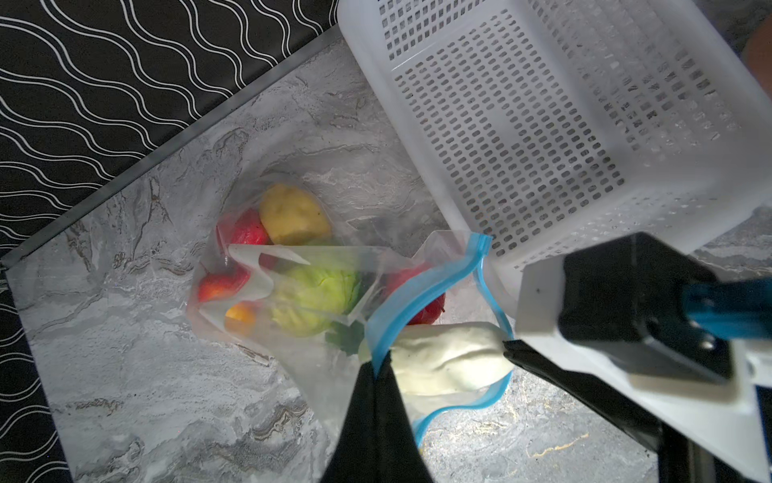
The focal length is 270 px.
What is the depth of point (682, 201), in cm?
24.5
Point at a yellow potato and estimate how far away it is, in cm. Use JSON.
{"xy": [293, 217], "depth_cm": 33.7}
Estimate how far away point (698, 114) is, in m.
0.25
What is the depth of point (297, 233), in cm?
33.6
